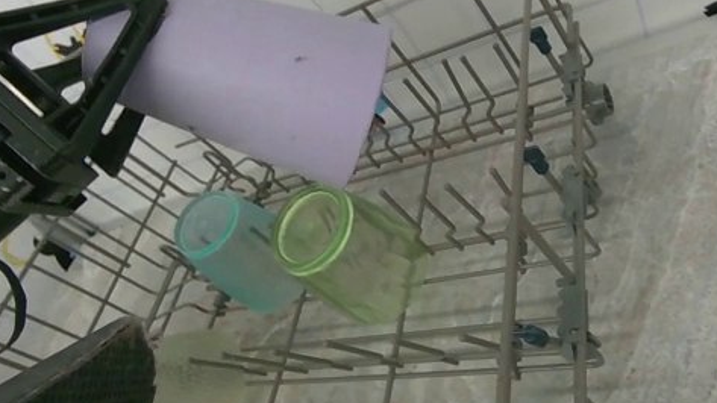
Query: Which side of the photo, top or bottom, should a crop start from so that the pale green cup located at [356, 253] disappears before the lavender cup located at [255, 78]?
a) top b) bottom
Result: b
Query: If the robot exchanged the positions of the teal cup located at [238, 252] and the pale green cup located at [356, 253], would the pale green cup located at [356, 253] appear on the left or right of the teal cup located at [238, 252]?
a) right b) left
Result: b
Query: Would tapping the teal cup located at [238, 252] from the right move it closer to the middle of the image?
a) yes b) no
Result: b
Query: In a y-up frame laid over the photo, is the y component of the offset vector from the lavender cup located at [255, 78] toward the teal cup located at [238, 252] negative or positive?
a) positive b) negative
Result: b
